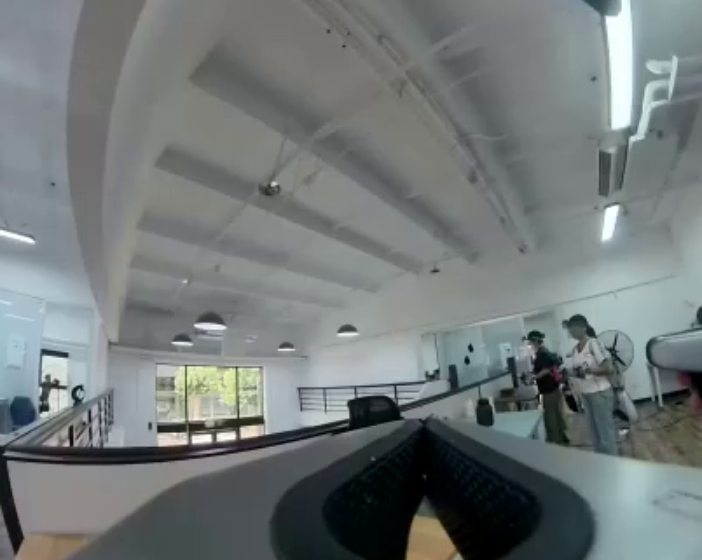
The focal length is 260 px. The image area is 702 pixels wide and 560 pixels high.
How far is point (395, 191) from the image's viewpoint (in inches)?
145.40

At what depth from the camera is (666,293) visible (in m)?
2.602

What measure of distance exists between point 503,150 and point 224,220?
170.03 inches

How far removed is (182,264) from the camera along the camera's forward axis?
17.945 feet

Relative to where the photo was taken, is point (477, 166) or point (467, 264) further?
point (467, 264)

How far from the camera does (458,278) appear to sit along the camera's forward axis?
5.966 m

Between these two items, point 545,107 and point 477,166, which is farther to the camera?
point 477,166

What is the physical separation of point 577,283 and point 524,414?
153.69 inches

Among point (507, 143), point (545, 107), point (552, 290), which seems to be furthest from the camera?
point (552, 290)

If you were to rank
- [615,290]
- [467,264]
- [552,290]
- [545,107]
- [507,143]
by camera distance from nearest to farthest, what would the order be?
[545,107], [507,143], [615,290], [552,290], [467,264]

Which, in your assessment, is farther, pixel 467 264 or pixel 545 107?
pixel 467 264

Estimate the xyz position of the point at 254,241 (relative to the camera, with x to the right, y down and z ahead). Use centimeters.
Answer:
(-186.1, -73.1, 515.8)

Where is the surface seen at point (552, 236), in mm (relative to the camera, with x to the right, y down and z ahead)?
(4086, -990, 4374)

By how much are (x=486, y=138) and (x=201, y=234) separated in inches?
185.90

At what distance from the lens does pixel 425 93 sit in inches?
75.08

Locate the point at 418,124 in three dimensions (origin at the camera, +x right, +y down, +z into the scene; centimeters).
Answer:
(64.5, -169.7, 258.0)

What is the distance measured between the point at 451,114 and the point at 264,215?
3.233 m

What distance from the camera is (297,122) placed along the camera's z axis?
2650 mm

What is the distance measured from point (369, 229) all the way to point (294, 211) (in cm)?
139.5

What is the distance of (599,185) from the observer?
6.383ft

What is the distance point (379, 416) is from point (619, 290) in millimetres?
5267

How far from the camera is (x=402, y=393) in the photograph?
20.912 feet

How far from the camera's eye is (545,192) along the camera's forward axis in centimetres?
317.2
